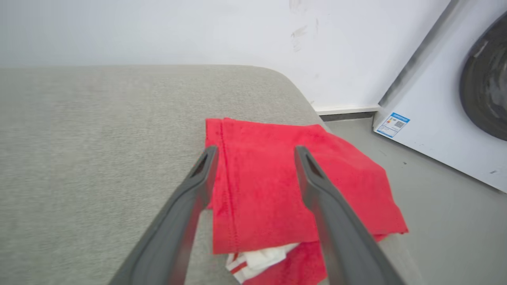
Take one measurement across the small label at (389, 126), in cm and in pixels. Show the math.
True span ≈ 11.0 cm
Endpoints: (382, 134), (401, 115)
Span in the image = √((401 − 382)² + (134 − 115)²) = 27 px
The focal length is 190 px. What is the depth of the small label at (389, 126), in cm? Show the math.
Distance = focal length × true span ÷ span in the image = 190 × 11.0 ÷ 27 = 77.4 cm
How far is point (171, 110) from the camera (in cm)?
26.8
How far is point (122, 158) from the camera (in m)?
0.203
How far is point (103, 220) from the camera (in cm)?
16.2
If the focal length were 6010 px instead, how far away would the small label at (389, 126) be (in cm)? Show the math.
Distance = focal length × true span ÷ span in the image = 6010 × 11.0 ÷ 27 = 2448.5 cm
